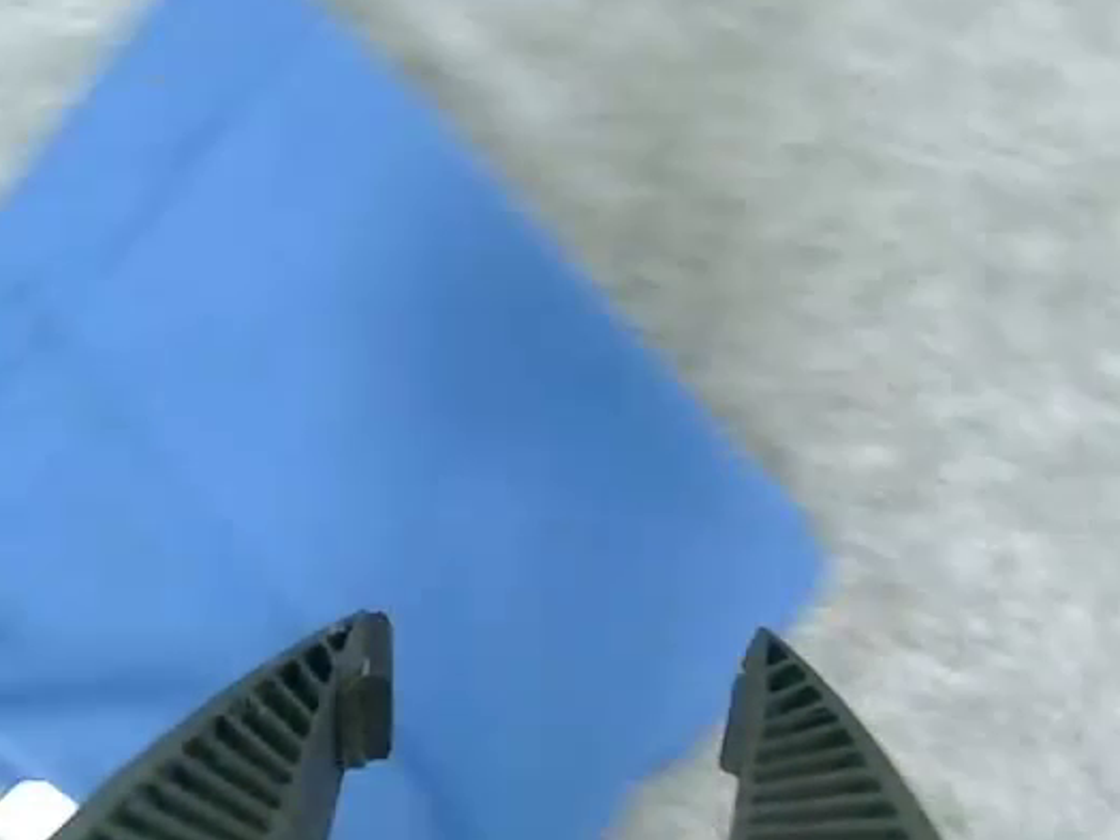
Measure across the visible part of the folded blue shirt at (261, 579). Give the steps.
True size ≈ 14.9 cm
Edge pixels: (78, 796), (547, 243)
Apparent size = √((547 - 78)² + (796 - 243)²) = 725 px
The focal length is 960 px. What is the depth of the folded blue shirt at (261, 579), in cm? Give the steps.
Depth = focal length × true size / apparent size = 960 × 14.9 / 725 = 19.7 cm
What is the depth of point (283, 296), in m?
0.197
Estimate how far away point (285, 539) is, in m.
0.199
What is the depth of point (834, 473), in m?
0.205
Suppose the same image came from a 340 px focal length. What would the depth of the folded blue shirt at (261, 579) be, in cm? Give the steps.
Depth = focal length × true size / apparent size = 340 × 14.9 / 725 = 7.0 cm
